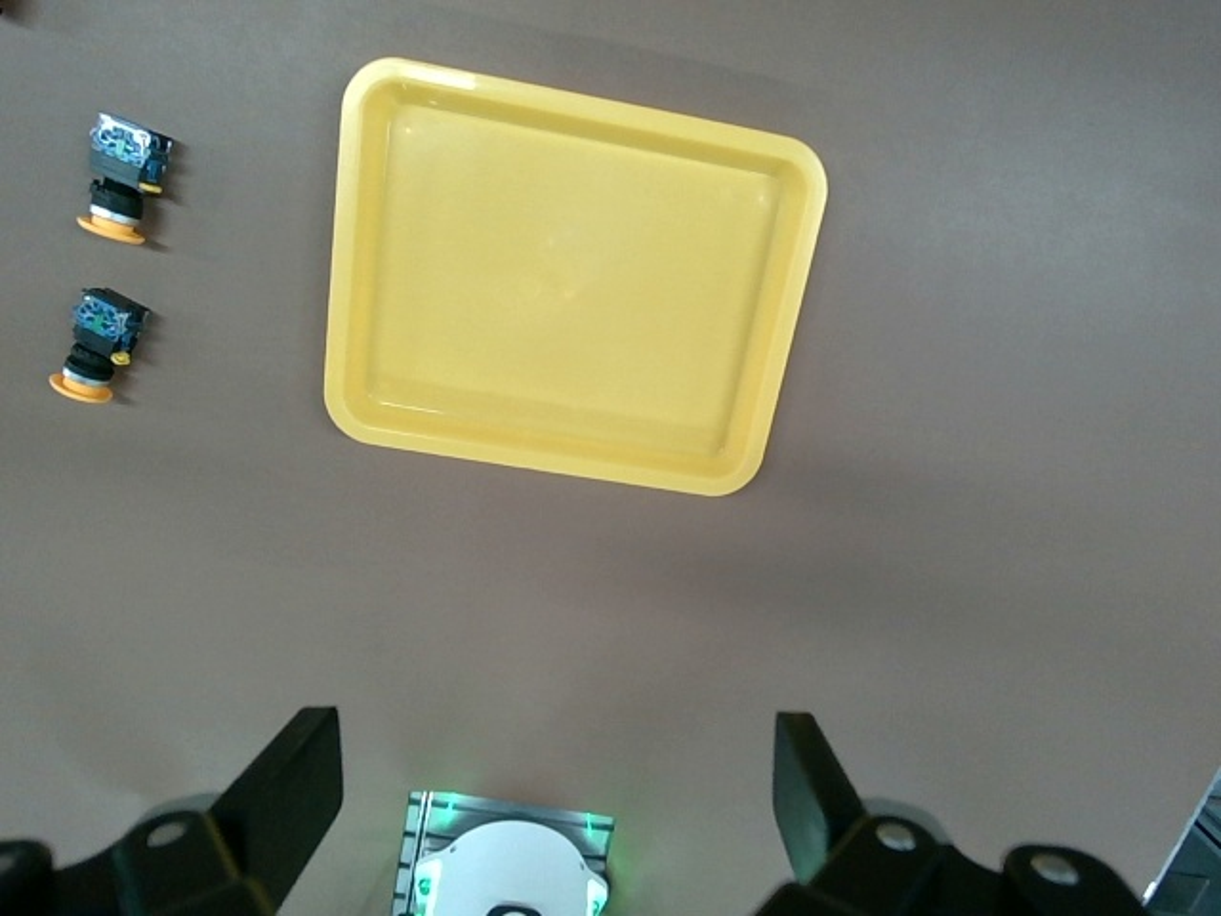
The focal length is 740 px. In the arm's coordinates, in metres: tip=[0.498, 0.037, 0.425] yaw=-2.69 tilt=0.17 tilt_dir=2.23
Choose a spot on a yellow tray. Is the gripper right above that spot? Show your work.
Yellow tray: at (569, 271)
Spot straight below the gripper: (575, 383)
Offset right in the image ≈ -0.002 m
Offset up in the image ≈ 0.085 m
Image right, in the arm's axes = (cos(yaw), sin(yaw)) = (cos(-2.69), sin(-2.69)) = (-0.900, -0.436)
Image up, in the arm's axes = (-sin(yaw), cos(yaw)) = (0.436, -0.900)
Move = offset right · image right + offset up · image up = -0.002 · (-0.900, -0.436) + 0.085 · (0.436, -0.900) = (0.039, -0.076) m
Goal = tip + move = (0.498, 0.037) + (0.039, -0.076) = (0.537, -0.039) m
Distance to move = √(0.039² + (-0.076)²) = 0.085 m
Lined up (within 0.02 m)? 0.085 ≥ 0.02, so no
